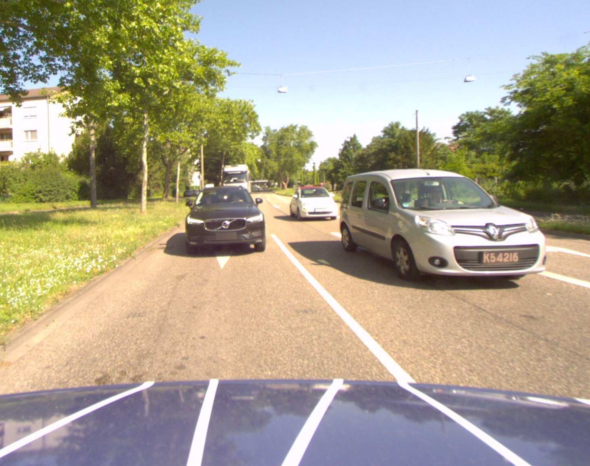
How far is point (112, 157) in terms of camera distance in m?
38.0

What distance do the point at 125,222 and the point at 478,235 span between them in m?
13.5

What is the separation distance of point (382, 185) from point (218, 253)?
443cm

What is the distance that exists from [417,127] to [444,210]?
158ft

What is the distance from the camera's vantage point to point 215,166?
5481 cm

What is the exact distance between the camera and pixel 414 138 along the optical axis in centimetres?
5520

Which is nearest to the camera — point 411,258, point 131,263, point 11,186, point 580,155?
point 411,258

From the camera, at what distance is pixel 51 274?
5943mm

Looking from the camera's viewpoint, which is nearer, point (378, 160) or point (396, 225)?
point (396, 225)

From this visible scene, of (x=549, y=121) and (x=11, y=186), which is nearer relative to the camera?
(x=549, y=121)

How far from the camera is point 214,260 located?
860 cm

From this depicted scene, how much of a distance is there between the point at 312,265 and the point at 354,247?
97 centimetres

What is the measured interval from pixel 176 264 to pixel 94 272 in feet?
6.81

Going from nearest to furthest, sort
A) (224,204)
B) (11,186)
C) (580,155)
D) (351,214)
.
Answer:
1. (351,214)
2. (224,204)
3. (580,155)
4. (11,186)

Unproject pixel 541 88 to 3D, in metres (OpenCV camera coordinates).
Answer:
(12.28, -7.58, 21.56)

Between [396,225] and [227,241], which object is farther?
[227,241]

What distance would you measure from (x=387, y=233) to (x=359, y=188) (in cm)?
167

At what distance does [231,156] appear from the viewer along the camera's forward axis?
56.1 m

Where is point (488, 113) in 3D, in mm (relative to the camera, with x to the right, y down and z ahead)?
(28048, -18362, 61617)

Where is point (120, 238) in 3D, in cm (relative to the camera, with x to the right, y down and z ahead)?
(-519, 21, 1015)

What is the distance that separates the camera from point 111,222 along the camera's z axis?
15159 mm

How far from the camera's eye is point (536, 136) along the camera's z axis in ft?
77.9

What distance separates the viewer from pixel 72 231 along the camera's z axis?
1177 cm
